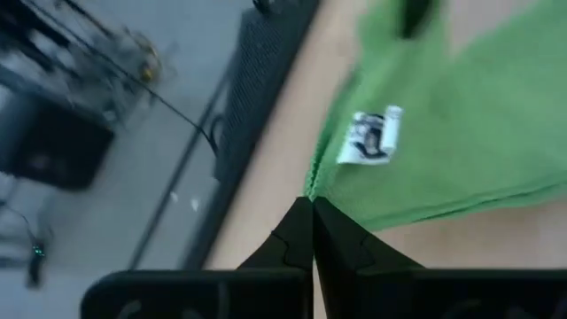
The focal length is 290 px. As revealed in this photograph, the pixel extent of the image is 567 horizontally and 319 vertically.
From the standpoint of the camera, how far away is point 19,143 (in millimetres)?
1596

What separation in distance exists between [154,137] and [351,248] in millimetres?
1989

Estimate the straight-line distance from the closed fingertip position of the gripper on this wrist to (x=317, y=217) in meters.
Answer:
0.021

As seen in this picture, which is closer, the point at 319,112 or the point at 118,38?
the point at 319,112

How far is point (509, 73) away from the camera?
0.225 metres

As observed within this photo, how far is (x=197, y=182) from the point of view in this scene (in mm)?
1526

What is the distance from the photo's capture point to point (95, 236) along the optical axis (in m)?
1.746

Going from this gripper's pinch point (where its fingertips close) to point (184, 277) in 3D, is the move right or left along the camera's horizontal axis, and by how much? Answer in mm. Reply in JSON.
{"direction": "left", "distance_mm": 23}

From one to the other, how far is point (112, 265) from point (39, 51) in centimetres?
179.7

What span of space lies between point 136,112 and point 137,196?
2.293 ft

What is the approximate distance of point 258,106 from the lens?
33.2 cm

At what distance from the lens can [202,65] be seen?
1.919 metres

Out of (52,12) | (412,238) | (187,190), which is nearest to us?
(412,238)

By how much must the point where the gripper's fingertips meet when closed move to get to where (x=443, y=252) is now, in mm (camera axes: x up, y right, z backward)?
(-48, 107, -101)

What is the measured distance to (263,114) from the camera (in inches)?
12.95

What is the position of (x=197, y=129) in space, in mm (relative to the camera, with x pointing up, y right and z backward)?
(192, -523, -1691)

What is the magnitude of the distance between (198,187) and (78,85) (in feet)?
5.815

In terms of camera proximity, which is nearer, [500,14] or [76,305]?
[500,14]

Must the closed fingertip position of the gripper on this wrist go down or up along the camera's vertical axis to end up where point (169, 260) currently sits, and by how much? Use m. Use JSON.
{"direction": "down", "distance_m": 0.464}

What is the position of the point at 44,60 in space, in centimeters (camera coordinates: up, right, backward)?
(79.4, -188.4, -221.6)

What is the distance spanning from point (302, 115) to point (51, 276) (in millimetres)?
2229

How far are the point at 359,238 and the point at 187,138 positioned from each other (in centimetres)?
174.6

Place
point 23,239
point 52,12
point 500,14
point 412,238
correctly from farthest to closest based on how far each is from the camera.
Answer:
point 52,12
point 23,239
point 500,14
point 412,238

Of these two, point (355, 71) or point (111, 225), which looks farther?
point (111, 225)

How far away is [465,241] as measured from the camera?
0.207m

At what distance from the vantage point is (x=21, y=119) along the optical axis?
1.599 meters

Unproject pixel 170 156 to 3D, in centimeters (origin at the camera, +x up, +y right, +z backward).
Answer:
(3.6, -68.9, -171.1)
